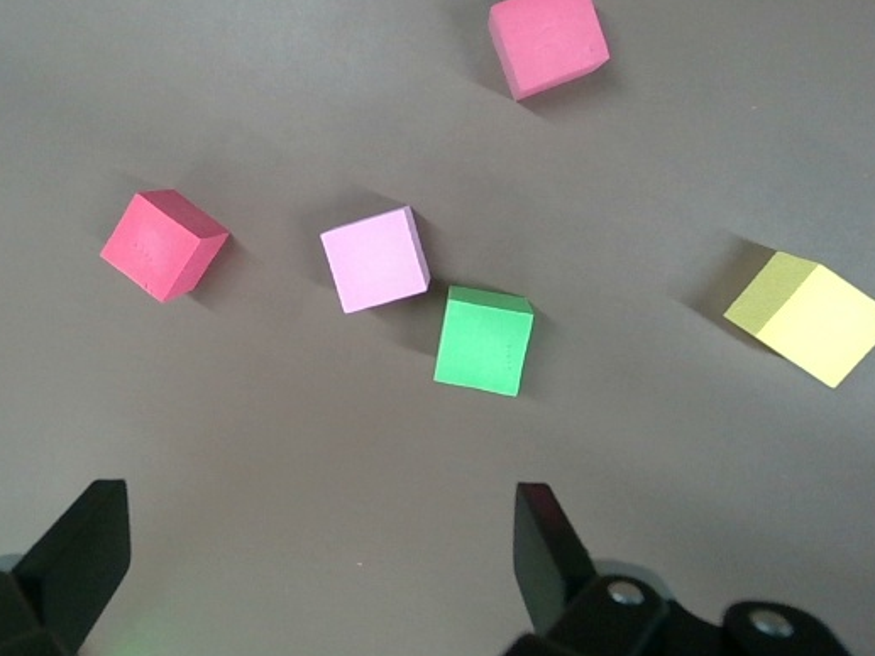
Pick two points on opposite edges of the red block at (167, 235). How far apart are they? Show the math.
Real size ≈ 7.9 cm
Opposite edges: (135, 282), (192, 202)
Size in pixels = √((192 - 135)² + (282 - 202)²) = 98 px
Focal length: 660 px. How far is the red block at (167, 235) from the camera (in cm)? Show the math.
Depth = focal length · real size / size in pixels = 660 · 7.9 / 98 = 53.2 cm
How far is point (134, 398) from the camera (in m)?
0.58
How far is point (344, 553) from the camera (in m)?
0.57
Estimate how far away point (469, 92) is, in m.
0.49
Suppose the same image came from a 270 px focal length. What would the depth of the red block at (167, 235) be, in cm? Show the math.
Depth = focal length · real size / size in pixels = 270 · 7.9 / 98 = 21.8 cm
